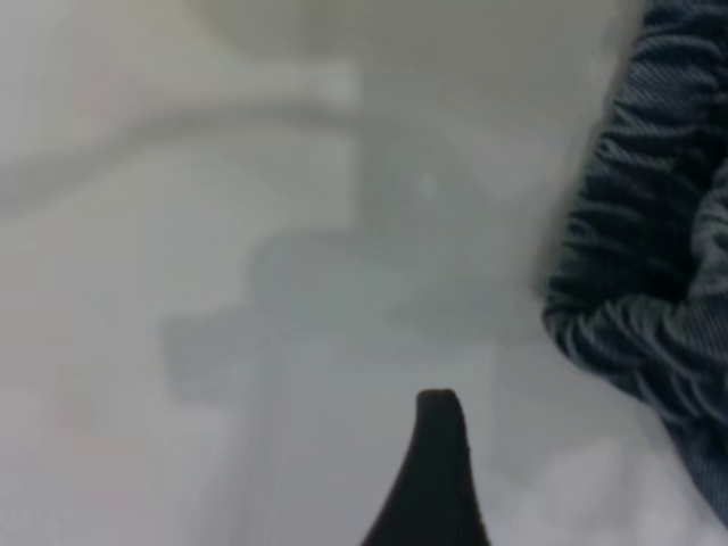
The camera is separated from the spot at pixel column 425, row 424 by 11 cm.
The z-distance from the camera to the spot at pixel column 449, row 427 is 11 cm.
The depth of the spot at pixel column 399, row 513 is 9 cm.
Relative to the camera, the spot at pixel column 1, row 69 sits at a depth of 14 cm.
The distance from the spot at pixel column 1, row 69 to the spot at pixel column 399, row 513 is 12 cm.
